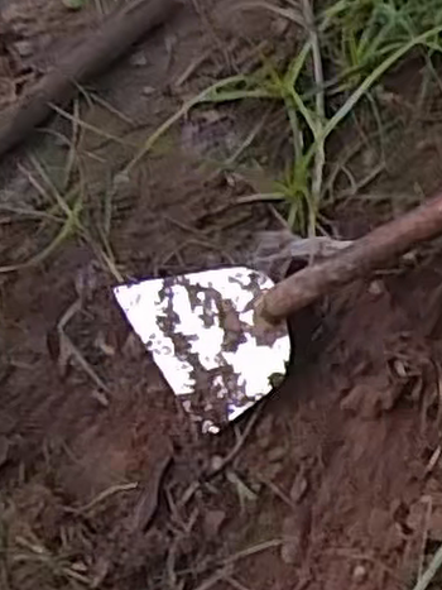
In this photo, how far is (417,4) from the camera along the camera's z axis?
62.7 cm

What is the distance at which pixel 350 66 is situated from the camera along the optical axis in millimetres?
623

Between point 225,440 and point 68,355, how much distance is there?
0.387ft

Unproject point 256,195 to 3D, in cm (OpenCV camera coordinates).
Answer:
(2.4, -6.6, 60.2)

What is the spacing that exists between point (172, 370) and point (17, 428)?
0.101 metres

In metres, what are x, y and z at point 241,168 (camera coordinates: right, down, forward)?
(0.014, -0.086, 0.619)

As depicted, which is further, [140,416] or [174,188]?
[174,188]

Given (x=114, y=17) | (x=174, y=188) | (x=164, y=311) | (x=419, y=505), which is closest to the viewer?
(x=419, y=505)

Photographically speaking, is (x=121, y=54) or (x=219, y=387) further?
(x=121, y=54)

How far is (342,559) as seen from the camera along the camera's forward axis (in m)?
0.509

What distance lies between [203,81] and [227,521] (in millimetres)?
309

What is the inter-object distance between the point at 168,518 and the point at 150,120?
0.281 meters

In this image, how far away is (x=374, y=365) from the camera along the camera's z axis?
54.6 cm

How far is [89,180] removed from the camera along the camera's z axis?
62.6 centimetres

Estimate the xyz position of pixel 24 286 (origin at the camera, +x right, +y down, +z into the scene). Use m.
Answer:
(-0.127, -0.006, 0.601)

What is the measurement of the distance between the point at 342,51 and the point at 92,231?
8.50 inches

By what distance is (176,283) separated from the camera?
0.565 m

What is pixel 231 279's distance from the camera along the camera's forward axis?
0.550m

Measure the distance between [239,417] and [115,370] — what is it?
90 millimetres

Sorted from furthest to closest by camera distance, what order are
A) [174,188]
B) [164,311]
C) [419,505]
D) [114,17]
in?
[114,17], [174,188], [164,311], [419,505]

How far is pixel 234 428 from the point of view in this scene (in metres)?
0.536

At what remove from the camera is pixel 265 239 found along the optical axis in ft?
1.845

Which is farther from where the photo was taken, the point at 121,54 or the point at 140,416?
the point at 121,54
